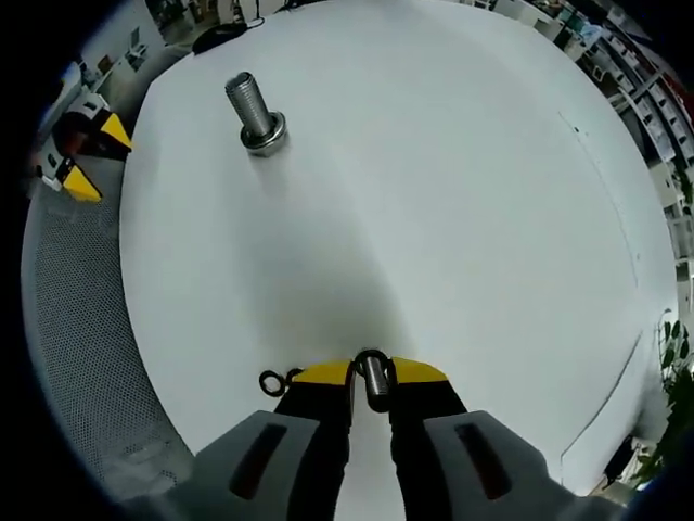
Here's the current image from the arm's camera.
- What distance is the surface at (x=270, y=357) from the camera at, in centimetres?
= 12.8
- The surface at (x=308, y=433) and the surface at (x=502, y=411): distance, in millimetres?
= 161
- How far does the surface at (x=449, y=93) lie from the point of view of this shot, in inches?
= 6.8
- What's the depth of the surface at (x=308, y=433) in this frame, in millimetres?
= 49
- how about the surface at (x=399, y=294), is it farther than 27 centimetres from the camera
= no
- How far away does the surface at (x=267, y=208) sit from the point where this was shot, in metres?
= 0.145
